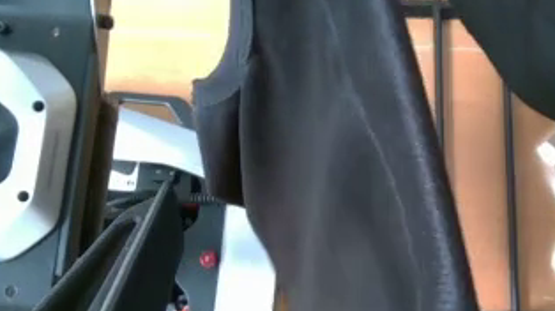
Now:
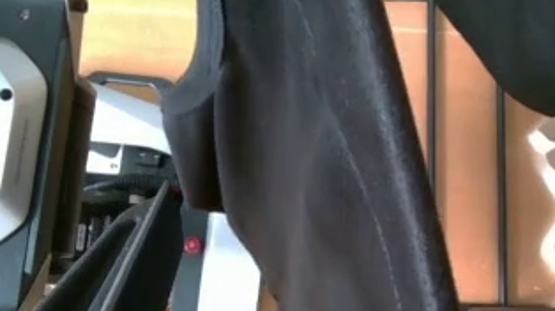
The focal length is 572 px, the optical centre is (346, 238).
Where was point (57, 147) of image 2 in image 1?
[85, 156]
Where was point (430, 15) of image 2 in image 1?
[437, 31]
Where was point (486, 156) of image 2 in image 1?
[495, 168]
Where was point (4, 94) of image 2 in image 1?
[37, 106]
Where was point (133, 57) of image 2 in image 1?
[148, 77]
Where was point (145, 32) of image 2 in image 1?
[160, 53]
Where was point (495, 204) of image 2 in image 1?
[505, 215]
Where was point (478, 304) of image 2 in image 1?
out of view
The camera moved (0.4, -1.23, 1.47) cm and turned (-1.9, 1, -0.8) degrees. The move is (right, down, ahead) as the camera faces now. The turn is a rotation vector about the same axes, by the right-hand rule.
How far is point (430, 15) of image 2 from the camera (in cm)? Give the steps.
In image 1: (437, 31)
Lens distortion: small
With the camera's turn undone = (437, 31) rotated by (1.9, -1, 0.8) degrees = (431, 11)
Parallax in y = 11 - 15 = -4 px, too small to triangulate
Estimated depth ≈ 128.2 cm
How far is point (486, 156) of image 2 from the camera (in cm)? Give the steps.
In image 1: (495, 168)
Lens distortion: small
With the camera's turn undone = (495, 168) rotated by (1.9, -1, 0.8) degrees = (486, 151)
Parallax in y = 151 - 156 = -5 px, too small to triangulate
Estimated depth ≈ 129.3 cm
